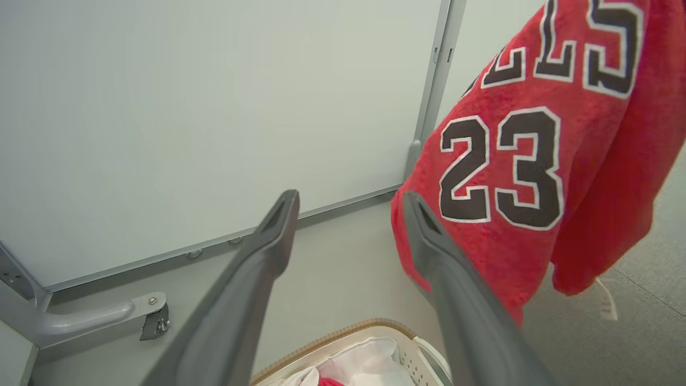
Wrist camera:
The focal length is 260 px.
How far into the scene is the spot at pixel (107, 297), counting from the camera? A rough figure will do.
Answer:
Around 572mm.
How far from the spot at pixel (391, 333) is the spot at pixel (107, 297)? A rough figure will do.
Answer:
Around 644mm.
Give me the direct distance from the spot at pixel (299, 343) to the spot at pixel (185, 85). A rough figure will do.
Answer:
Around 540mm.
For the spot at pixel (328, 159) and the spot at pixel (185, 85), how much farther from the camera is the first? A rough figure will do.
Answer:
Around 241mm.
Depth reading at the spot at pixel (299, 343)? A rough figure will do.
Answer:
Around 521mm.
